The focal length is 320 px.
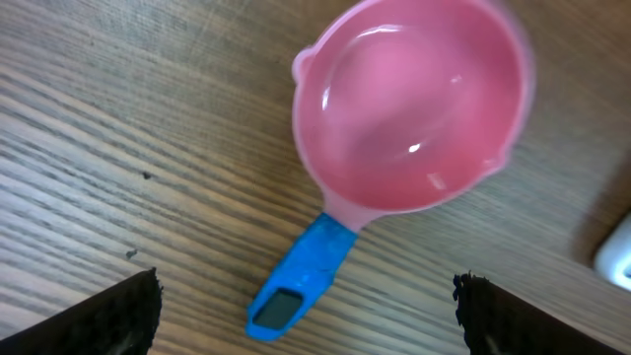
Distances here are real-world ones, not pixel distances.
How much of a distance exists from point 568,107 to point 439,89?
79 millimetres

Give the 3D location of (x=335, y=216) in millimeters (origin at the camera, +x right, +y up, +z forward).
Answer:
(7, -14, 116)

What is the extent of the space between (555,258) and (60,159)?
0.806 ft

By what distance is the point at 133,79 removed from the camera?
0.388ft

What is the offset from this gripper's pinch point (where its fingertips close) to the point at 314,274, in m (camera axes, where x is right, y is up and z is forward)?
(0.000, -0.006, 0.037)

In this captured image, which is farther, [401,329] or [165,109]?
[401,329]

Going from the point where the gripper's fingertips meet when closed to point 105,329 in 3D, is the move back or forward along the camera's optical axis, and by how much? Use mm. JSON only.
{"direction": "back", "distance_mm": 24}

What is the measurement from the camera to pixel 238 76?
0.405 feet

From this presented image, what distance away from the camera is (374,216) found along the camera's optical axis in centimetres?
11.7

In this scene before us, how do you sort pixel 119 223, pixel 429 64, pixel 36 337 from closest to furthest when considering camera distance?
pixel 36 337 < pixel 429 64 < pixel 119 223

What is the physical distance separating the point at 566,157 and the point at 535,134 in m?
0.023

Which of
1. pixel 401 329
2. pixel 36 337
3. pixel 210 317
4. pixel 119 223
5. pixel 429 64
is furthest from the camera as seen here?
pixel 401 329

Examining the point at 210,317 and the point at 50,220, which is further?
the point at 210,317

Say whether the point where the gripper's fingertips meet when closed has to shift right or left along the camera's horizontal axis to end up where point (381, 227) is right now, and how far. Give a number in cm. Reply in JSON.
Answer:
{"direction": "right", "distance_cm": 3.2}

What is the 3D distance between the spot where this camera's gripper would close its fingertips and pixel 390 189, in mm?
50

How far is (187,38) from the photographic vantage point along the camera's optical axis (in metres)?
0.117

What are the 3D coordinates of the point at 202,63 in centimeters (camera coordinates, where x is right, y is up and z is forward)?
(-4.3, 4.3, 12.0)

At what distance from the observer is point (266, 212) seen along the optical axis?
0.143 m

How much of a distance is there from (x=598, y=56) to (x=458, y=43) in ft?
0.303

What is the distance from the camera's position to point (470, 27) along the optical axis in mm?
94

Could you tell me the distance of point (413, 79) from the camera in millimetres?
119

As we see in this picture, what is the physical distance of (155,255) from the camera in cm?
14.1

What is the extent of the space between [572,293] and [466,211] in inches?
3.83

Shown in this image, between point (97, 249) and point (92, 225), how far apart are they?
0.012 metres

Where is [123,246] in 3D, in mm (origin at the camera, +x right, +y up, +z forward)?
(-83, -29, 138)

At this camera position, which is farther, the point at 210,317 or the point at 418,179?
the point at 210,317

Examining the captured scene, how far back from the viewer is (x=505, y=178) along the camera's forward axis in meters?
0.156
